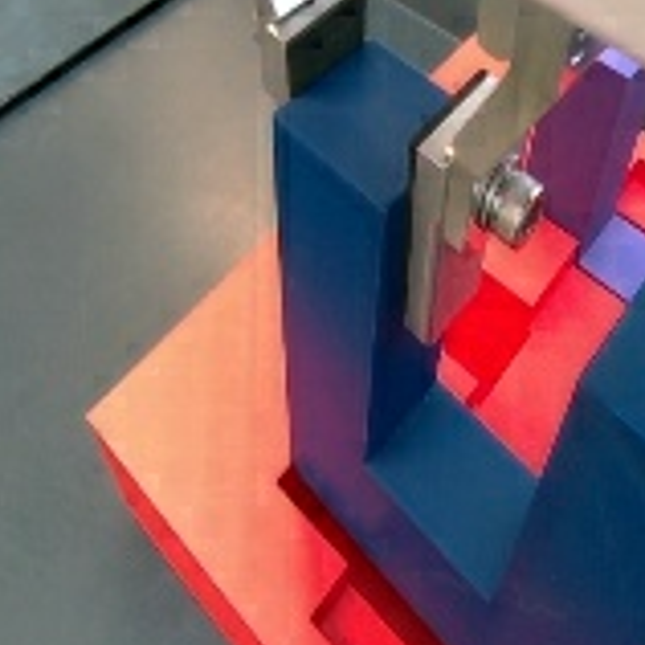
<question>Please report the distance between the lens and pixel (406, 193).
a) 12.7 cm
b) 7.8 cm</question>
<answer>a</answer>
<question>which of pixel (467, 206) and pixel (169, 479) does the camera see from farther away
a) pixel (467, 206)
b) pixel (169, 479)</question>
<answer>b</answer>
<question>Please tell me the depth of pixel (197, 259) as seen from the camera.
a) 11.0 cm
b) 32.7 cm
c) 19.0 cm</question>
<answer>b</answer>
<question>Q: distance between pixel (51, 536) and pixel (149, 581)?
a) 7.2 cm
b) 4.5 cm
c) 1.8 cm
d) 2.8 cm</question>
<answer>b</answer>
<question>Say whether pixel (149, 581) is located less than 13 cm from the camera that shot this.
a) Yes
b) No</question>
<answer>b</answer>
